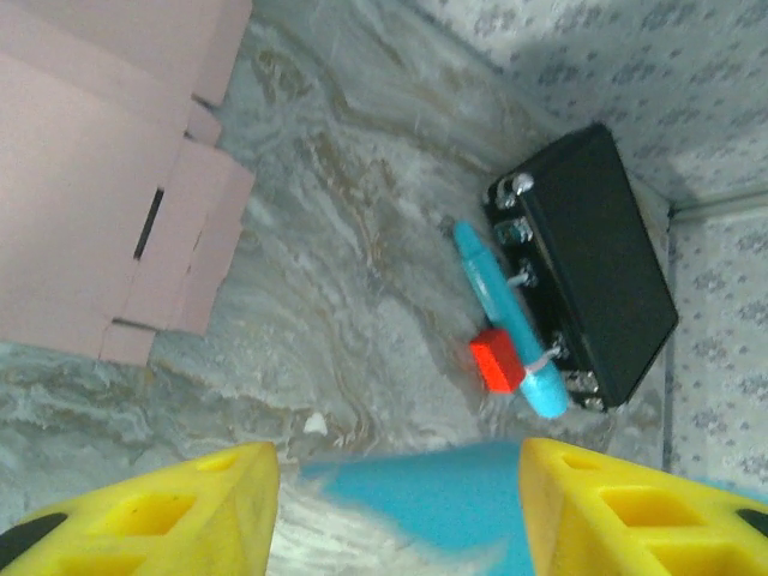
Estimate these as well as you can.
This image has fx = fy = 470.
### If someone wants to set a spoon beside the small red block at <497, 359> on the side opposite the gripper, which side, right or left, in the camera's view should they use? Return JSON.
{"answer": "right"}

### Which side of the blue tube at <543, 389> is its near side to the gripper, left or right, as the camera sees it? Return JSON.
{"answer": "left"}

